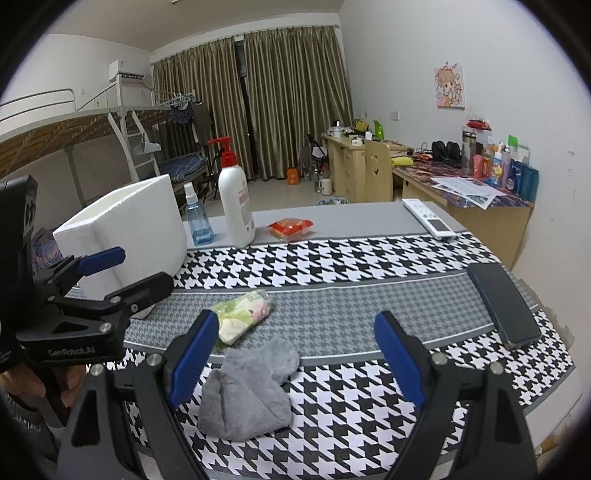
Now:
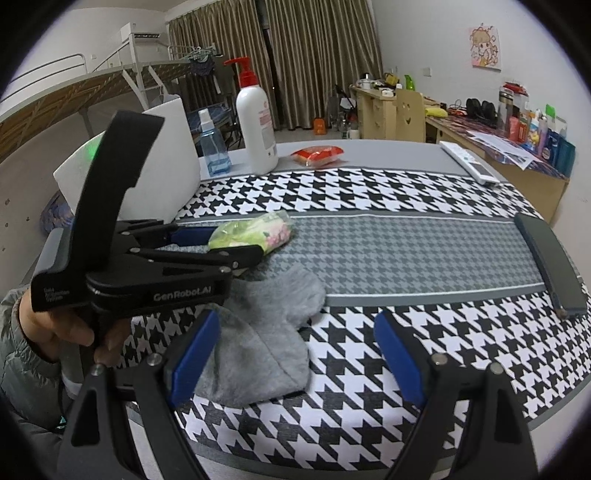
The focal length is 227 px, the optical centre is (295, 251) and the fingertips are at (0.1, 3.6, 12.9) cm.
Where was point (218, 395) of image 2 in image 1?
[228, 433]
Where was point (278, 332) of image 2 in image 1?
[266, 387]
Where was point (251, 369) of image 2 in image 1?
[250, 413]
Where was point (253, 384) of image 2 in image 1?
[252, 424]
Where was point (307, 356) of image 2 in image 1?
[289, 403]
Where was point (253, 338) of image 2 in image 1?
[248, 392]
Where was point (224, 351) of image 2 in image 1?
[228, 402]
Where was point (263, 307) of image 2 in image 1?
[254, 369]
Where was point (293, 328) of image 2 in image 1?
[277, 384]
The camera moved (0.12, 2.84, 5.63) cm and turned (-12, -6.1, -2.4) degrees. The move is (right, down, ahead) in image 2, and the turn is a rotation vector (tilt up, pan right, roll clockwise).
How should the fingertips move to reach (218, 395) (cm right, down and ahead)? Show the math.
Match in image 1: (228, 433)
Lens distortion: too large to triangulate
Estimated depth ≈ 11.1 cm
Right of the camera ≈ -4.7 cm
Down from the camera ≈ 8.7 cm
Offset = (right, down, depth) − fingertips = (-4.7, 8.7, 11.1) − (0.1, 3.6, 12.9) = (-4.8, 5.1, -1.8) cm
Between the fingers? no
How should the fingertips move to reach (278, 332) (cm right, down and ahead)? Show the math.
Match in image 1: (266, 387)
Lens distortion: too large to triangulate
Estimated depth ≈ 14.4 cm
Right of the camera ≈ -1.2 cm
Down from the camera ≈ 5.4 cm
Offset = (right, down, depth) − fingertips = (-1.2, 5.4, 14.4) − (0.1, 3.6, 12.9) = (-1.3, 1.8, 1.5) cm
Between the fingers? no
